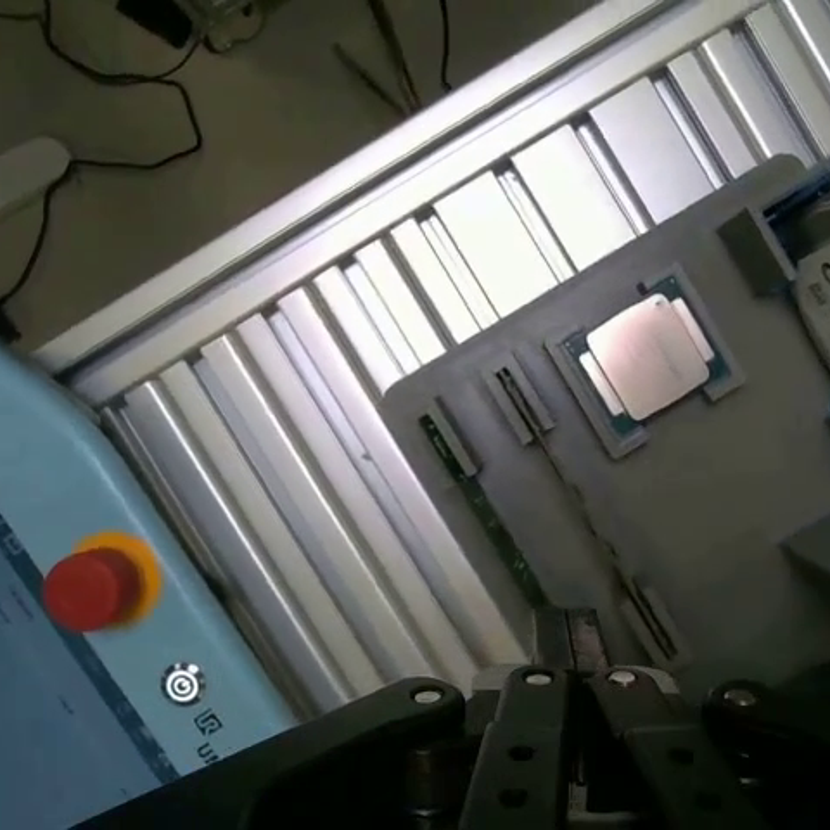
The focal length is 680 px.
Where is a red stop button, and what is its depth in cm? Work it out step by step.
Pixel: (92, 592)
Endpoints: (81, 552), (104, 628)
Span in the image = √((104 − 81)² + (628 − 552)²) = 79 px
Real span ≈ 2.8 cm
Distance = focal length × real span / span in the image = 680 × 2.8 / 79 = 24.1 cm
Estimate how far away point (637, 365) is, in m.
0.275
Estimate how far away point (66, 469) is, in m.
0.256
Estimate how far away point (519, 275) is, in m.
0.294
